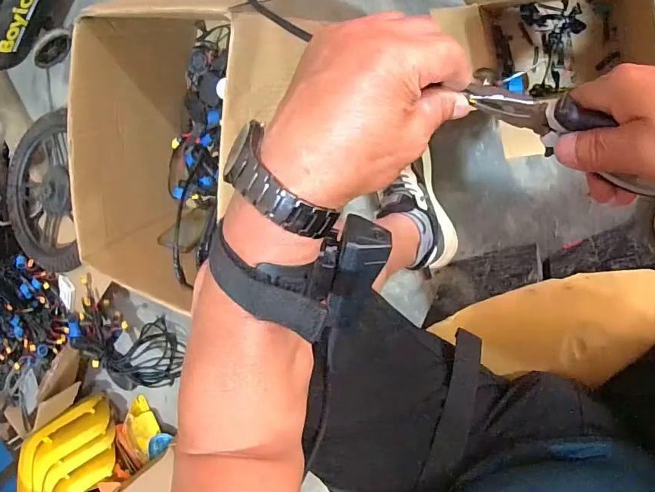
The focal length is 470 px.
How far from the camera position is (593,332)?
40.7 centimetres

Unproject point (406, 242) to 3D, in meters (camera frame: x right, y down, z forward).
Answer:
(0.108, -0.004, 0.640)

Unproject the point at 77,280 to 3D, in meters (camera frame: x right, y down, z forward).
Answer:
(-0.651, 0.077, 1.075)

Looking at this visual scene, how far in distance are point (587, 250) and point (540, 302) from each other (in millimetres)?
230

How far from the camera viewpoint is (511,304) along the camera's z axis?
483mm

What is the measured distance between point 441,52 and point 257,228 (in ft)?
0.414

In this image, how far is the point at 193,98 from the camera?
33.51 inches

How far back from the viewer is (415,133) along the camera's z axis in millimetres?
225

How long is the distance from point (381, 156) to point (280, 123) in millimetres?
54

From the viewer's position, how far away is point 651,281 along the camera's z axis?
1.283 ft

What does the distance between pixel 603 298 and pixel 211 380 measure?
1.229ft

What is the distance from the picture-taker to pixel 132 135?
0.761 metres

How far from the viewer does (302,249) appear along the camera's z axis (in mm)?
244

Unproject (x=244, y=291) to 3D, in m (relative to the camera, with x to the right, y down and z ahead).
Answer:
(-0.046, 0.024, 0.253)

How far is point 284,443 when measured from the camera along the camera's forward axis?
0.300 meters

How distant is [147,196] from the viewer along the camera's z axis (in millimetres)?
807

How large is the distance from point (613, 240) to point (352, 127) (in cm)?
56.3
